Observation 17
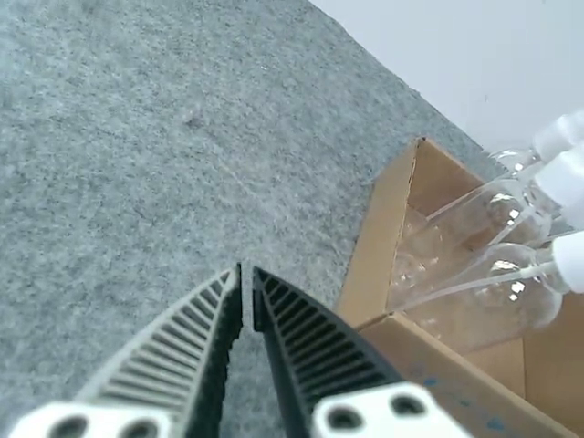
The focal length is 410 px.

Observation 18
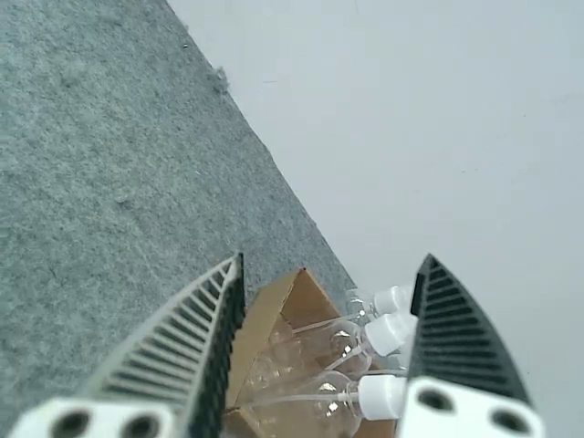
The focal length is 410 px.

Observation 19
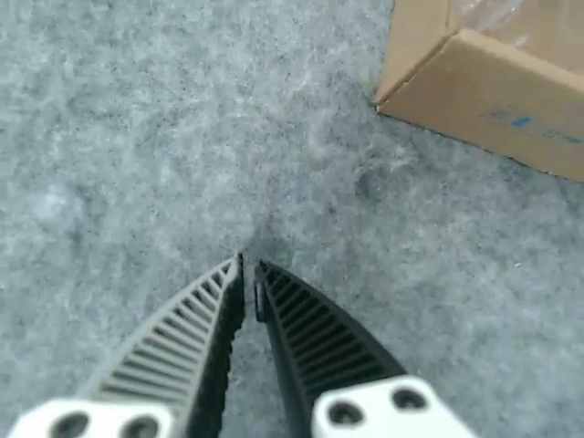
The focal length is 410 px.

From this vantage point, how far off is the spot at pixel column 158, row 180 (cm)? 14.5 cm
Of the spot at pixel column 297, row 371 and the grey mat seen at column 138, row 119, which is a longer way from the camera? the grey mat seen at column 138, row 119
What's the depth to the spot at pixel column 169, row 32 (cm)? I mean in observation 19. 15.3 cm
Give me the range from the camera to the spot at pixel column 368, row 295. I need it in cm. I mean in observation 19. 15.5 cm
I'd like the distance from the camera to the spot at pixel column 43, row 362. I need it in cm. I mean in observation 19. 13.3 cm
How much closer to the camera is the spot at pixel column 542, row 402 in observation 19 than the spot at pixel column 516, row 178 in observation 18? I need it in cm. 24.4 cm
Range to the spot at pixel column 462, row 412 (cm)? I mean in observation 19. 15.7 cm
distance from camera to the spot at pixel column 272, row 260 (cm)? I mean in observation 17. 22.3 cm
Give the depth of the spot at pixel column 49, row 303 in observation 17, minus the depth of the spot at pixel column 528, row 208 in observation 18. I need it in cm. -25.3 cm
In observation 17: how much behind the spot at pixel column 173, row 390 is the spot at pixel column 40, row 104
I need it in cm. 10.7 cm
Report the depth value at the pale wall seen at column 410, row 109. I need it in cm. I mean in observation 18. 42.7 cm
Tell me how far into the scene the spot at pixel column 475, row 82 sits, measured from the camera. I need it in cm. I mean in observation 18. 39.3 cm
